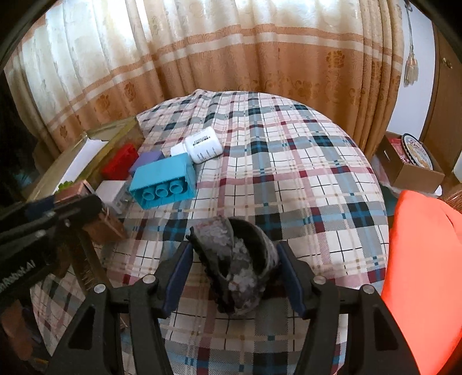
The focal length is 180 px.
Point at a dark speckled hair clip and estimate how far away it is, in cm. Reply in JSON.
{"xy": [240, 265], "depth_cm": 9.6}
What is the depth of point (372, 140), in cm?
55.0
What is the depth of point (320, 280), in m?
0.071
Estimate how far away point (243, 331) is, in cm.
8.6
